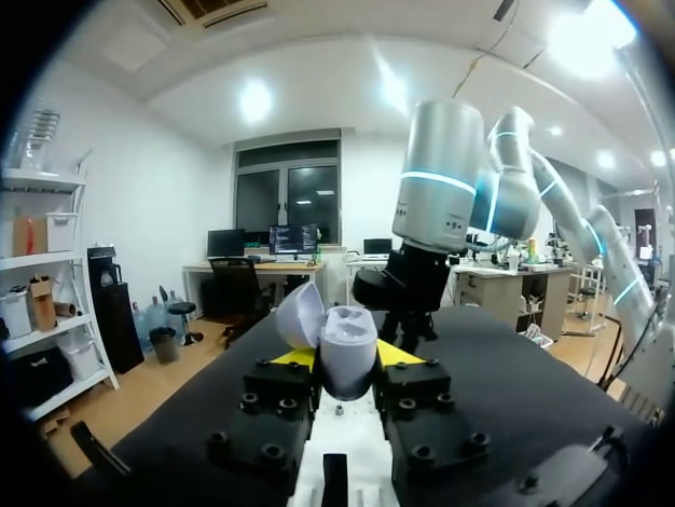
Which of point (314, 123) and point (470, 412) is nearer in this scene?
point (470, 412)

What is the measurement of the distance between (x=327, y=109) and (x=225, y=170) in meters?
1.850

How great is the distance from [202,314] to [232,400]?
2.971 metres

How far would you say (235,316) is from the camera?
275.1cm

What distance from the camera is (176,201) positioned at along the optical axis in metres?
2.160

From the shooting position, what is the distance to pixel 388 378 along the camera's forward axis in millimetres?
75

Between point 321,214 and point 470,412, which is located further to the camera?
point 321,214

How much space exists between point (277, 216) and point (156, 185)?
176.5cm

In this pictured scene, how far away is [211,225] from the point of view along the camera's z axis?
2876mm

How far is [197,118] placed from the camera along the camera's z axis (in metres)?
2.003

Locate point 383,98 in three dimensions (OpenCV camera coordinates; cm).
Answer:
(48.5, -170.6, 204.1)

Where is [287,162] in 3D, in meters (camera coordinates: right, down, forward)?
(-0.744, -1.336, 3.095)

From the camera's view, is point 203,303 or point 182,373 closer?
point 182,373

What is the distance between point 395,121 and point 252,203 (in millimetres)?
2329

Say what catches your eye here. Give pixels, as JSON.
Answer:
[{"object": "case", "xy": [347, 336]}]

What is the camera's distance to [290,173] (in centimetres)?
310.3

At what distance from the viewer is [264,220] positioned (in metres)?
3.190

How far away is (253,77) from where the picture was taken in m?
1.550
